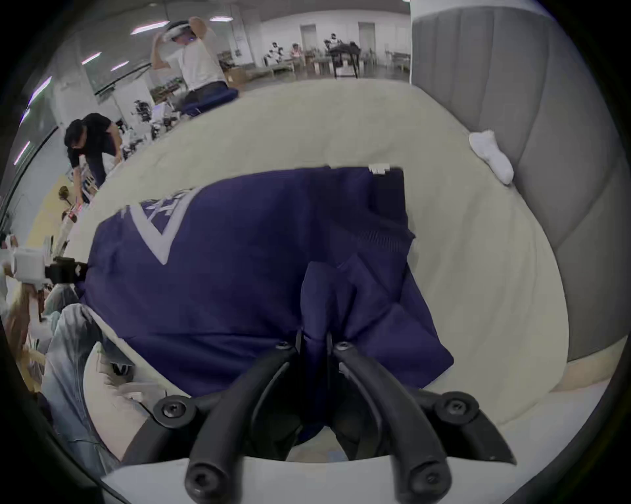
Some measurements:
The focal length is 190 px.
Prompt: From where this photo was taken, how far away is the surface at (339, 111)?
Response: 341mm

Prompt: Would you say the surface at (429, 139) is behind the surface at (256, 313), depth-wise, from the camera's view?
Response: yep

Prompt: So how far away from us is the surface at (456, 140) in this picture?
Response: 254mm

Prompt: How do the surface at (204, 330) and the surface at (347, 102) compare, which is closer to the camera?
Response: the surface at (204, 330)

Prompt: Please tell me the depth of the surface at (260, 299) as seen from the camera.
Response: 104mm

Prompt: If you measured straight from the surface at (256, 313) to the surface at (260, 299) with a ruler, what would you get?
Response: 9mm

Prompt: What is the distance between the surface at (347, 102) and the surface at (456, 140), measured point to point?
Response: 283mm

Prompt: Compute the norm of the vector from the surface at (429, 139) to the surface at (339, 111).
Response: 209mm

